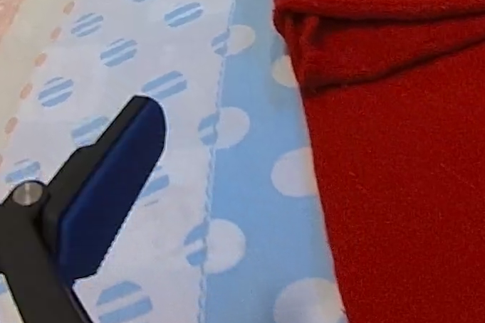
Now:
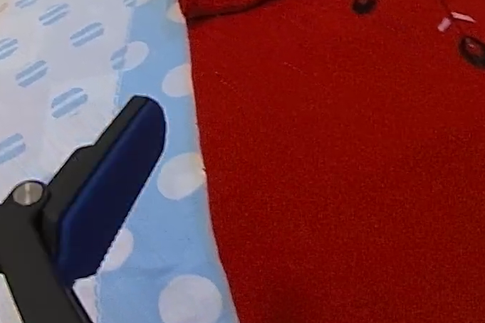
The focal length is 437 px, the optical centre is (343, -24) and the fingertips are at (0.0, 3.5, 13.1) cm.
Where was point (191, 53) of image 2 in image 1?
[310, 135]
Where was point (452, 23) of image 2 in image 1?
out of view
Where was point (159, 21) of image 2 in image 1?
[262, 81]
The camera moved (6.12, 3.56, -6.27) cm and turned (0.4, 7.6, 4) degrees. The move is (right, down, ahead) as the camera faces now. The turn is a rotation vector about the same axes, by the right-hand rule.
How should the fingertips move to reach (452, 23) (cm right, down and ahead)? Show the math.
In image 1: out of view, so can't triangulate
Depth by eye ≈ 27.1 cm
Right of the camera ≈ 6.9 cm
Down from the camera ≈ 3.0 cm
From the fingertips = (right, down, depth) - fingertips = (6.9, 3.0, 27.1) - (0.0, 3.5, 13.1) = (6.9, -0.5, 14.0) cm
If I closed now, would that point be between the fingertips? no
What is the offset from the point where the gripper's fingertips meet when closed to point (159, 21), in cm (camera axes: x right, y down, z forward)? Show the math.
In image 1: (262, 81)
Lens distortion: noticeable, but triangulation still works here
Without the rotation = (262, 81) rotated by (-0.4, -7.6, -4) degrees = (208, 95)
Parallax in y = 95 - 21 = 74 px
Pixels from centre = 95 - (-24) = 119 px
Depth = (focal length × move down - pixels from centre × move ahead) / parallax = (437 × 3.56 - 119 × (-6.27)) / 74 = (1555.72 - (-746.13)) / 74 = 2301.85 / 74 = 31.1 cm
Right of the camera ≈ -14.0 cm
Down from the camera ≈ 3.5 cm
From the fingertips = (right, down, depth) - fingertips = (-14.0, 3.5, 31.1) - (0.0, 3.5, 13.1) = (-14.0, 0.0, 18.0) cm
If I closed now, would that point be between the fingertips? no
